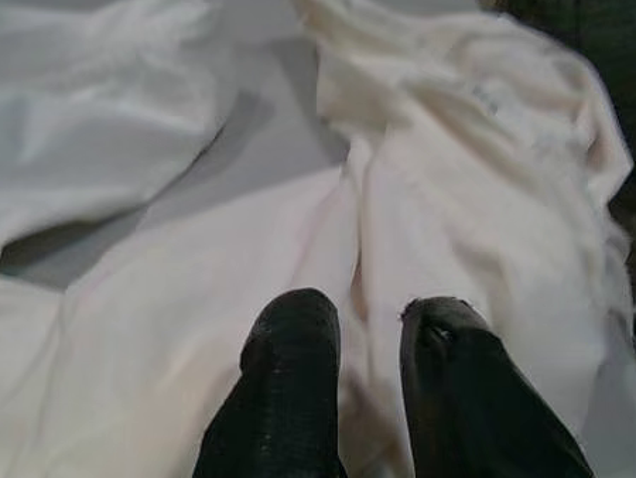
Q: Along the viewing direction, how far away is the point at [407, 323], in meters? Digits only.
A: 0.096
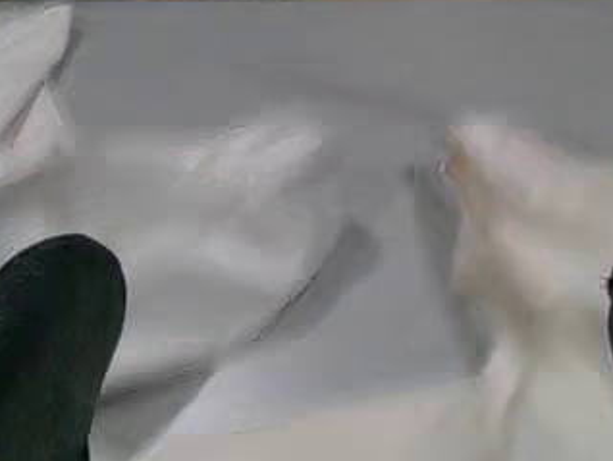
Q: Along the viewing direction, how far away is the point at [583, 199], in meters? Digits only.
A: 0.261
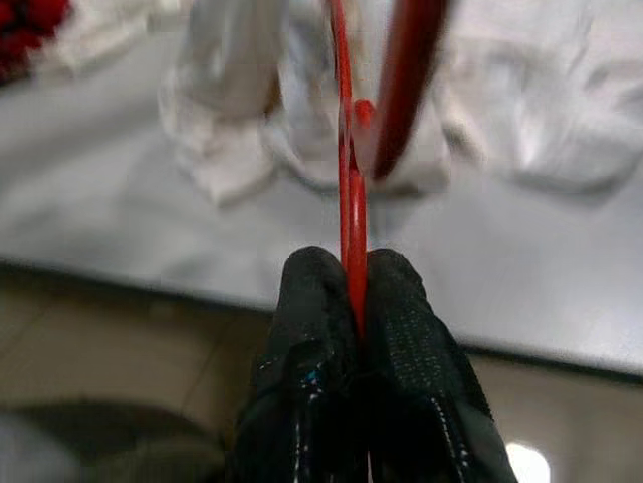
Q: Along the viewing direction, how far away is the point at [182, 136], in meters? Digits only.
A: 0.314
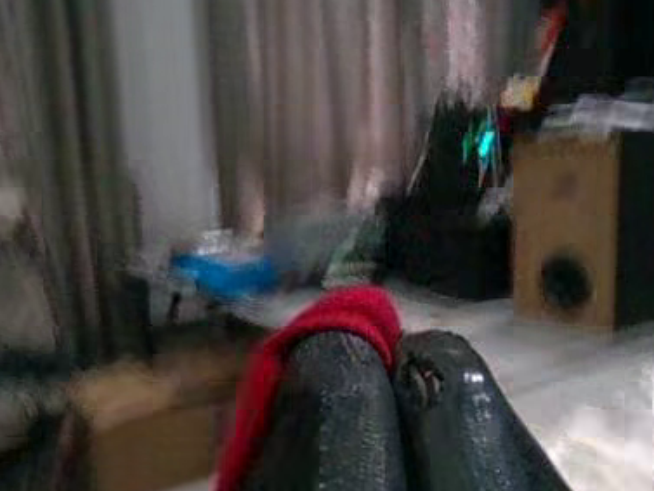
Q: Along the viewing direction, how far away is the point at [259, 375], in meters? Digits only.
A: 0.085
